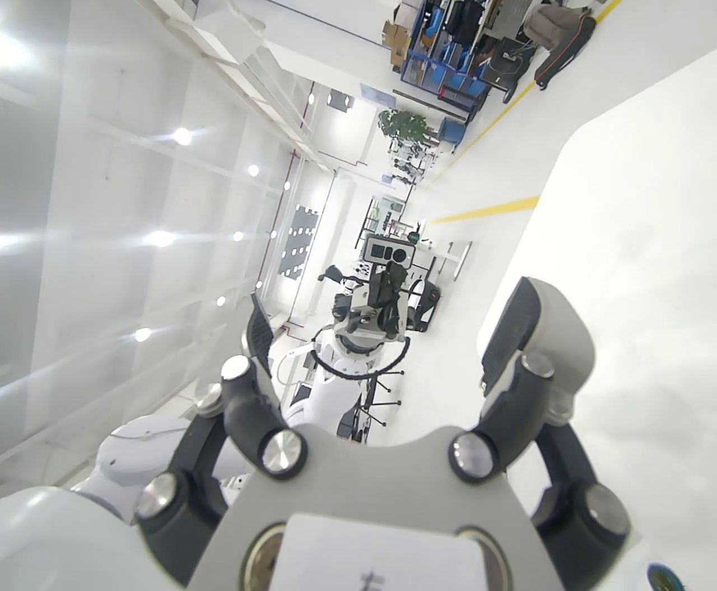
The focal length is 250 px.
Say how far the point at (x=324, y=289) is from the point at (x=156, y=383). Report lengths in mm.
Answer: Approximately 4643 mm.
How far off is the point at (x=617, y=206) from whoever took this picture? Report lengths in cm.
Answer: Approximately 40.7 cm.
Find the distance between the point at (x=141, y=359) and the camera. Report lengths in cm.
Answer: Approximately 537.1 cm.
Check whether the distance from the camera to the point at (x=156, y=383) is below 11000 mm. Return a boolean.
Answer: True
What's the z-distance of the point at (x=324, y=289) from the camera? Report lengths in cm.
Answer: Approximately 814.2 cm.
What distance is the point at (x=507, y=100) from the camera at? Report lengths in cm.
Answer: Approximately 328.4 cm.
